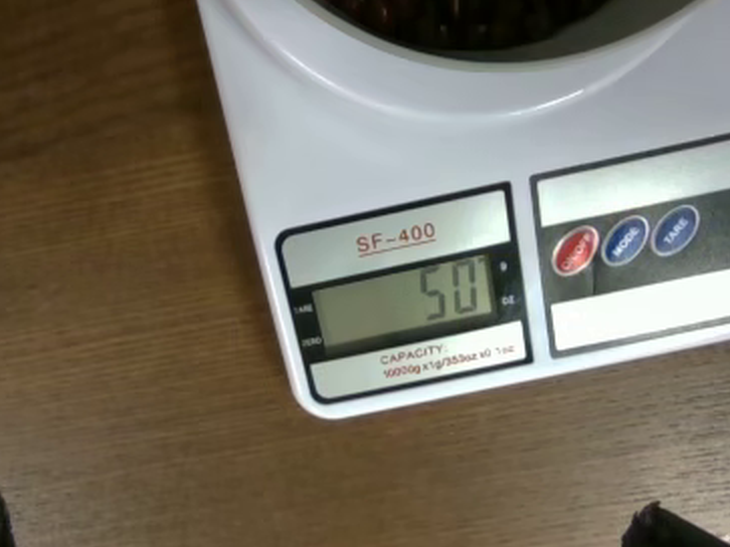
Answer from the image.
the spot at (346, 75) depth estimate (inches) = 6.9
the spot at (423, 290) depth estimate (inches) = 7.6
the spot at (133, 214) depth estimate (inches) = 8.1
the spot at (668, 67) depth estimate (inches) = 7.2
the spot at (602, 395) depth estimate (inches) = 8.6
